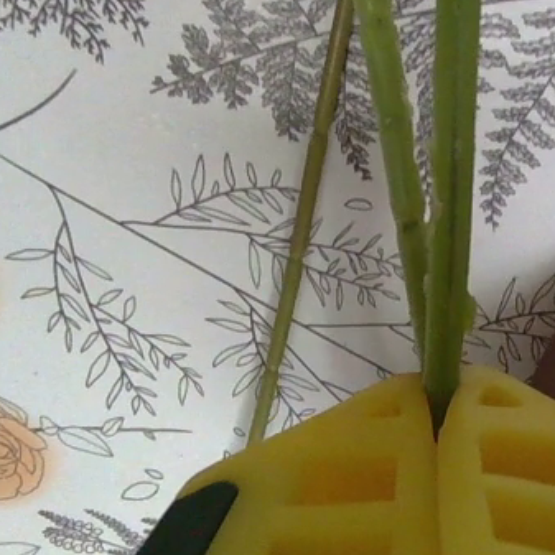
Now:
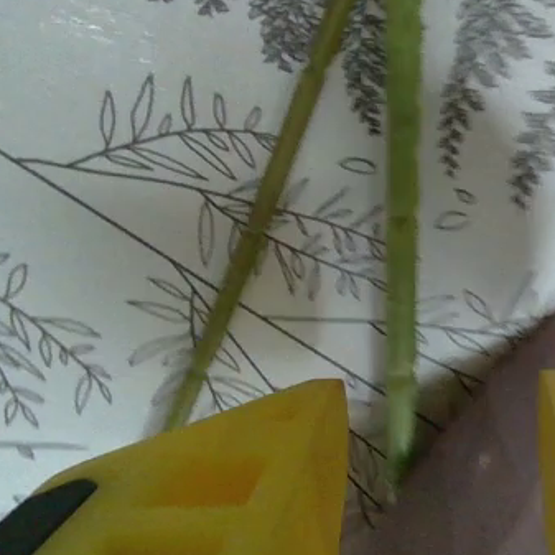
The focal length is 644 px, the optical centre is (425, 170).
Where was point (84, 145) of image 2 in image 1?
[163, 208]
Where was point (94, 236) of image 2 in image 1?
[177, 272]
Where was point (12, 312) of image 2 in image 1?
[129, 331]
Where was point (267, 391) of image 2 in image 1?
[317, 384]
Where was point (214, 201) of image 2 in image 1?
[257, 240]
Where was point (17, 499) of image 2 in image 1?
[147, 471]
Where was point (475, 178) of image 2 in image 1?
hidden
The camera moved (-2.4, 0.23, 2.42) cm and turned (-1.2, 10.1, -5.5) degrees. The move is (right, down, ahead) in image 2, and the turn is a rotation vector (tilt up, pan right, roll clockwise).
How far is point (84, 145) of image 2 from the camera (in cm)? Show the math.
Same point in image 1: (163, 208)
Lens distortion: small
Without the rotation = (163, 208) rotated by (1.2, -10.1, 5.5) degrees = (17, 164)
Disparity in x = 17 - 84 = -67 px
Pixels from centre = 17 - 425 = -408 px
Depth = (focal length * move right - pixels from centre * move ahead) / disparity = (644 * (-2.4) - (-408) * 2.42) / (-67) = (-1545.6 - (-987.36)) / (-67) = -558.24 / (-67) = 8.3 cm
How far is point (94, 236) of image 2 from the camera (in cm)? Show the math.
Same point in image 1: (177, 272)
Lens distortion: small
Without the rotation = (177, 272) rotated by (1.2, -10.1, 5.5) degrees = (28, 235)
Disparity in x = 28 - 94 = -66 px
Pixels from centre = 28 - 425 = -397 px
Depth = (focal length * move right - pixels from centre * move ahead) / disparity = (644 * (-2.4) - (-397) * 2.42) / (-66) = (-1545.6 - (-960.74)) / (-66) = -584.86 / (-66) = 8.9 cm
